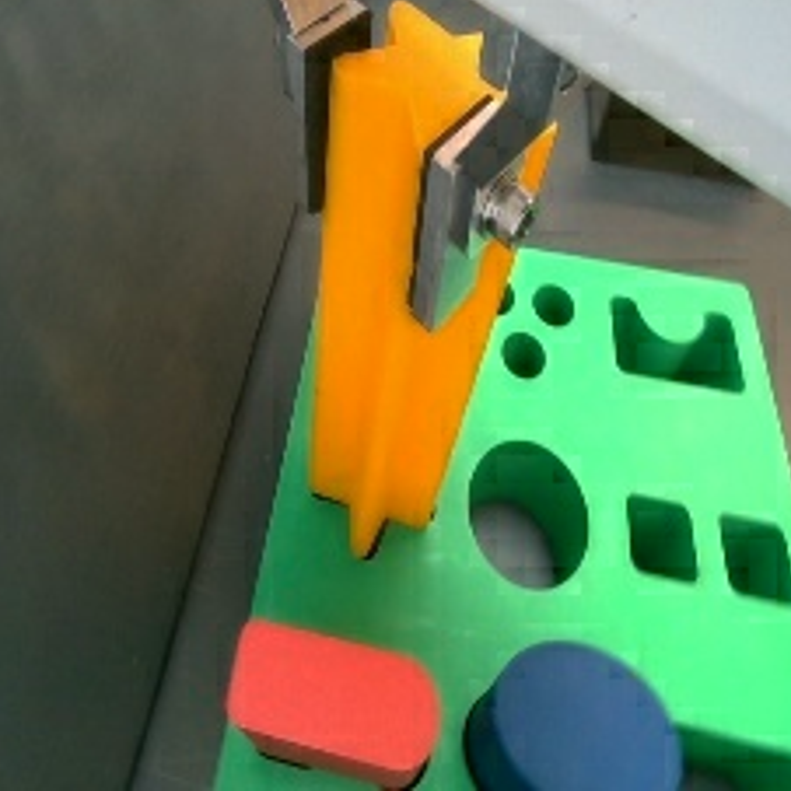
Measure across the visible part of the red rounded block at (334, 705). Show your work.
True size: about 6.2 cm
Opposite edges: (233, 679), (436, 732)
Apparent size = sqrt((436 - 233)^2 + (732 - 679)^2) = 210 px
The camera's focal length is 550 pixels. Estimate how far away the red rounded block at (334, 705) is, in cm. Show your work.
Depth = focal length * true size / apparent size = 550 * 6.2 / 210 = 16.2 cm
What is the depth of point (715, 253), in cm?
37.1
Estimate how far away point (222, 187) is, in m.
0.342
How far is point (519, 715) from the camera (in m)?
0.162
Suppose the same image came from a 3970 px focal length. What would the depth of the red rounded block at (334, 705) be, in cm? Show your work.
Depth = focal length * true size / apparent size = 3970 * 6.2 / 210 = 117.2 cm
